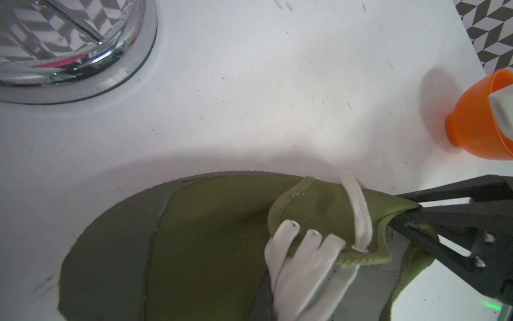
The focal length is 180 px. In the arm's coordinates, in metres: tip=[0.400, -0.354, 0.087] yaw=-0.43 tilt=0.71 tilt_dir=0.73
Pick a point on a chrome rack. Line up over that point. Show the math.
Chrome rack: pixel (69, 55)
Where the gripper would land: (267, 269)
Gap right in the picture ≈ -0.124 m
Gap up in the picture ≈ 0.125 m
Picture right, in the arm's axes = (cos(yaw), sin(yaw)) = (cos(-0.43), sin(-0.43)) = (0.909, -0.417)
Picture up, in the arm's axes = (-sin(yaw), cos(yaw)) = (0.417, 0.909)
Move = gap right × picture right + gap up × picture up = -0.124 × (0.909, -0.417) + 0.125 × (0.417, 0.909) = (-0.061, 0.165) m
New position = tip + move = (0.400, -0.354) + (-0.061, 0.165) = (0.339, -0.189) m
Length of the move = √((-0.061)² + 0.165²) = 0.176 m
Lined up already (within 0.02 m)? 0.176 ≥ 0.02, so no
